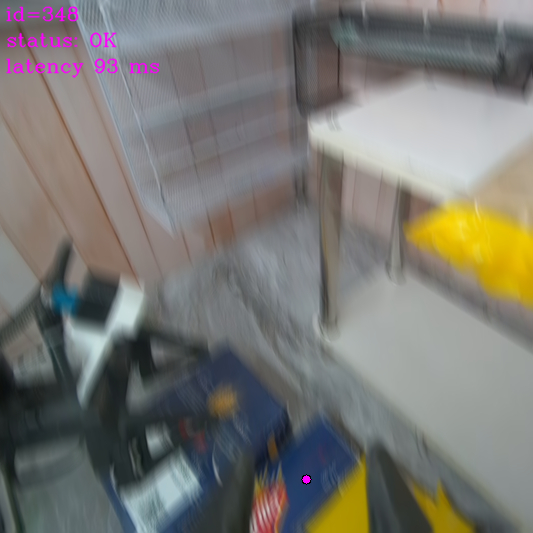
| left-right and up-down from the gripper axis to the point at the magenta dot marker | 1 centimetre to the left and 29 centimetres down. |
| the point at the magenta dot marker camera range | 40 centimetres. |
